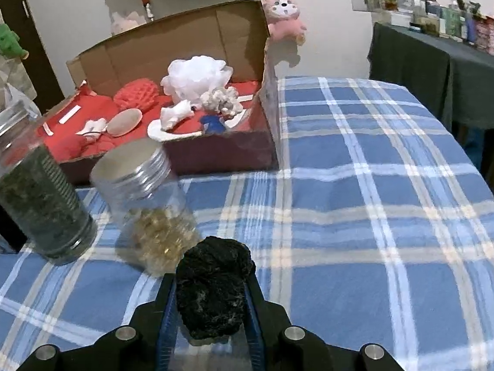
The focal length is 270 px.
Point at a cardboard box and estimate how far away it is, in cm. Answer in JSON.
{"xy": [223, 149], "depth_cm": 20.5}
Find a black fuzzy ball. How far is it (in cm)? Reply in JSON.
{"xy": [213, 287], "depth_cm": 10.1}
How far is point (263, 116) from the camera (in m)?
0.177
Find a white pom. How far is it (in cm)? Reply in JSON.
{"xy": [195, 72], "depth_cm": 32.5}
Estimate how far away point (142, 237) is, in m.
0.141
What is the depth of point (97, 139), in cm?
36.6
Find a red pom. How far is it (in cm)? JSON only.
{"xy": [136, 94], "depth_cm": 36.9}
